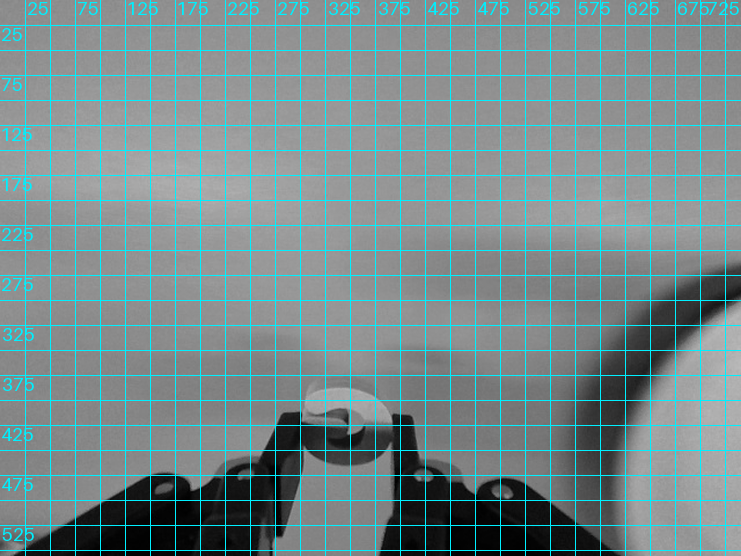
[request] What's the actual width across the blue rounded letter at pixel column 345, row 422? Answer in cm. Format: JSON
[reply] {"result_cm": 3}
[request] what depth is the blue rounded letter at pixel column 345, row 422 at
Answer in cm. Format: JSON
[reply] {"result_cm": 15}
